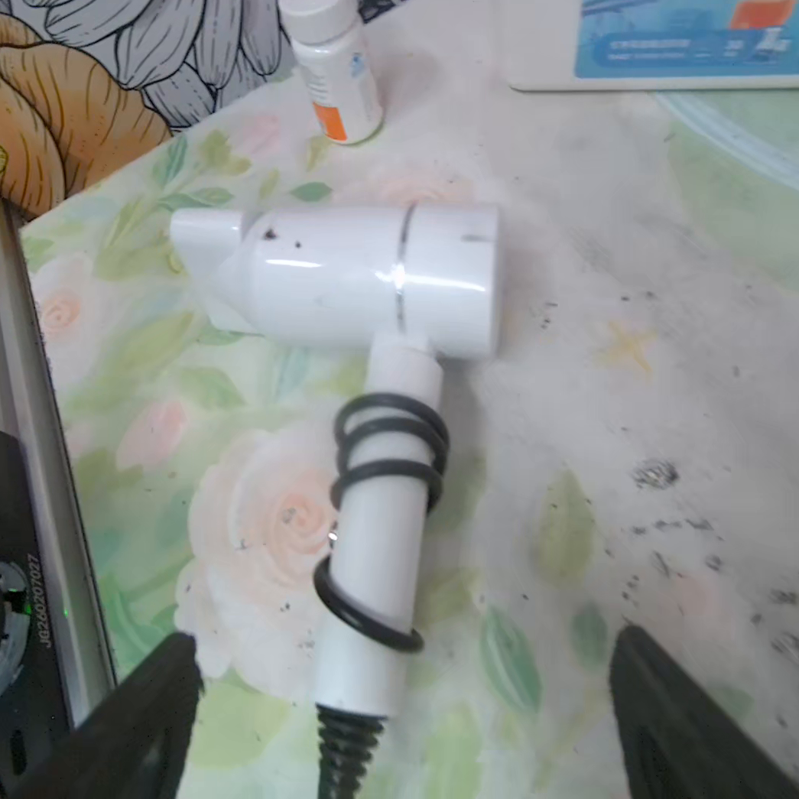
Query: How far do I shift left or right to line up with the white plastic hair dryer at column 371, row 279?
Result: Just about 1.3 centimetres left.
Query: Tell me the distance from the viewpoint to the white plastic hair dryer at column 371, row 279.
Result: Somewhere near 21.2 centimetres.
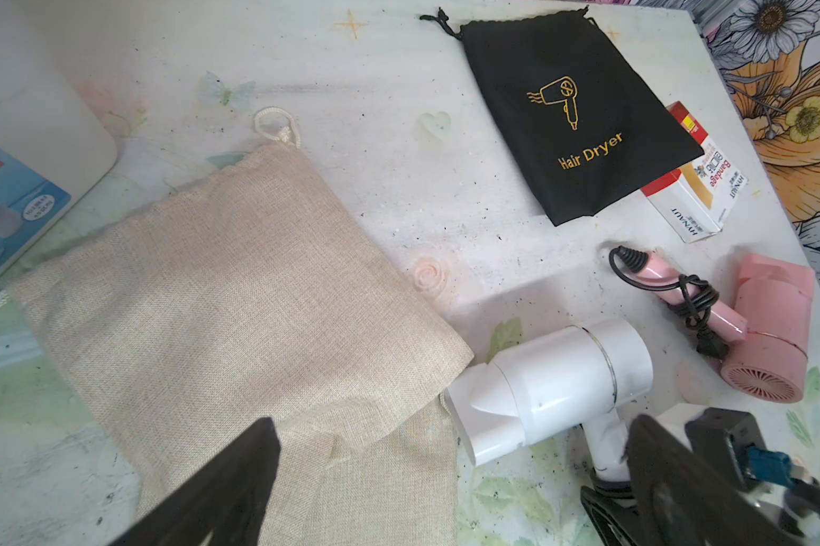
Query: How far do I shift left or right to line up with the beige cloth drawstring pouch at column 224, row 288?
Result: Just about 17.9 centimetres left.
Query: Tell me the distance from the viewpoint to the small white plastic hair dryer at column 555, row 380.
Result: Somewhere near 28.3 centimetres.
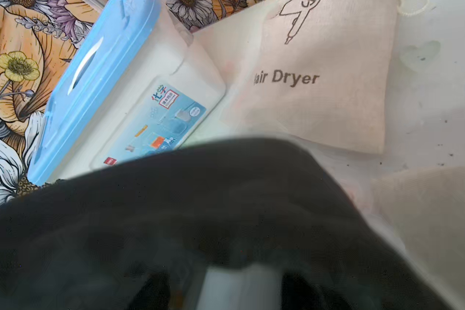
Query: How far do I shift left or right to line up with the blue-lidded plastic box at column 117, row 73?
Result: Just about 14.8 centimetres left.
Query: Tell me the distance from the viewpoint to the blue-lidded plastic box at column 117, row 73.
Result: Somewhere near 30.6 centimetres.
